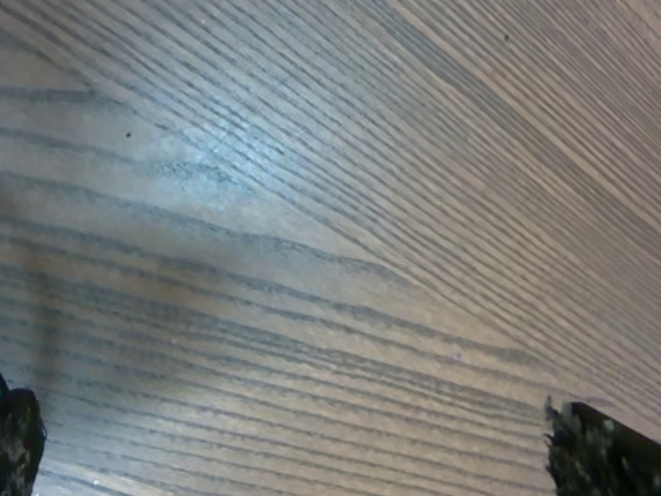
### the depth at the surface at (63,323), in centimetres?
17.7 centimetres.

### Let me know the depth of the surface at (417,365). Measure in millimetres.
244 millimetres.

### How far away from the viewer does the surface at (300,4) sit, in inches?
7.7 inches.

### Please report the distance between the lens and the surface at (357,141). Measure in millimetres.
214 millimetres.

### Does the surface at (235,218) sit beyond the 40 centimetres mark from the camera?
No.

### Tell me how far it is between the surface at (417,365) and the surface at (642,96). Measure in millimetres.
184 millimetres.

